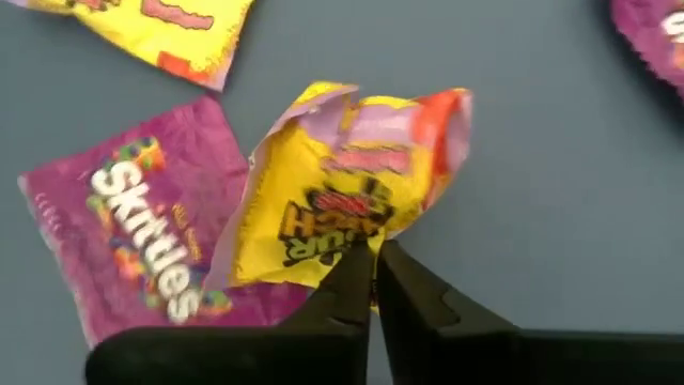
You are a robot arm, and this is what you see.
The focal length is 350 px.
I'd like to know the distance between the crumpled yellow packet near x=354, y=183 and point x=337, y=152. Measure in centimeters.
0.9 cm
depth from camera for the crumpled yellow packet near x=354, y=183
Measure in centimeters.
9.1 cm
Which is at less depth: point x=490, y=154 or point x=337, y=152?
Point x=337, y=152
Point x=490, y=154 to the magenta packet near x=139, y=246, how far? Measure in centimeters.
12.1 cm
